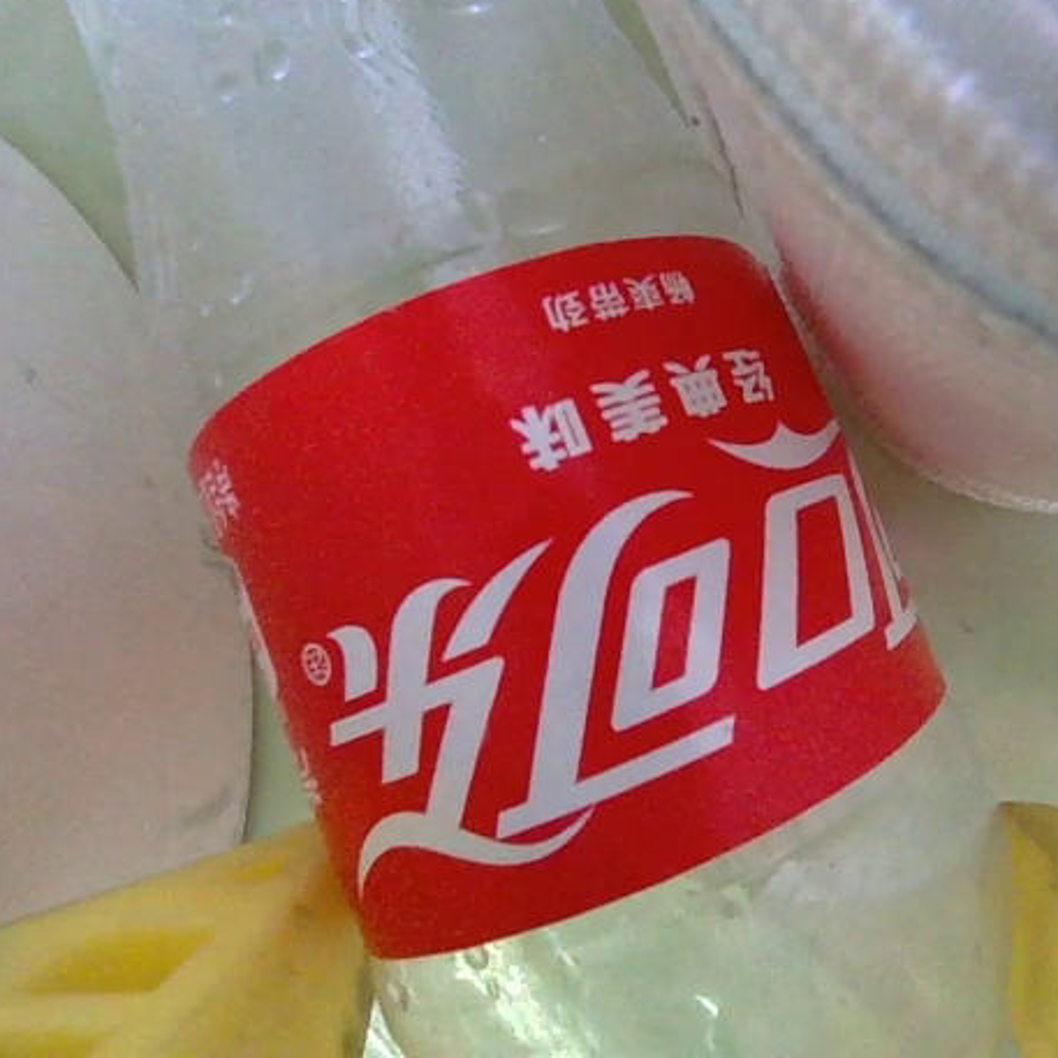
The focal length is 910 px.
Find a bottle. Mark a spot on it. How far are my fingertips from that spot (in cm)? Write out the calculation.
Where the fingertips would meet: pixel (683, 857), depth ≈ 9.3 cm
Bottle: pixel (651, 802), depth ≈ 6.5 cm
Ahead = object depth - fingertip depth = 6.5 - 9.3 = -2.8 cm
Right of the fingertips ≈ -0.3 cm
Down from the fingertips ≈ -1.5 cm
Total distance = √(ahead² + right² + down²) = √((-2.8)² + (-0.3)² + (-1.5)²) = 3.2 cm
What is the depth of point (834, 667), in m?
0.07
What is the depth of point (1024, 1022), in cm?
8.1
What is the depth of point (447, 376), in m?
0.07
